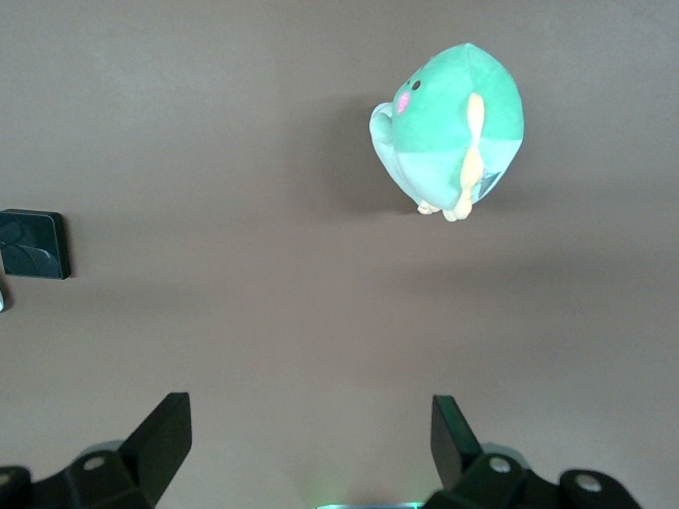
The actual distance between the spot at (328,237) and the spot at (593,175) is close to 0.325 meters.
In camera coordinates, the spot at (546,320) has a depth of 0.543 meters.
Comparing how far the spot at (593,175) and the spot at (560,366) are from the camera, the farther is the spot at (560,366).
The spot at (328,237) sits 0.512 meters from the camera.
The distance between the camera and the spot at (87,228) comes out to 0.512 meters.
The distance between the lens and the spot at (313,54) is 0.447 meters.
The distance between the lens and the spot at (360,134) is 0.472 meters.
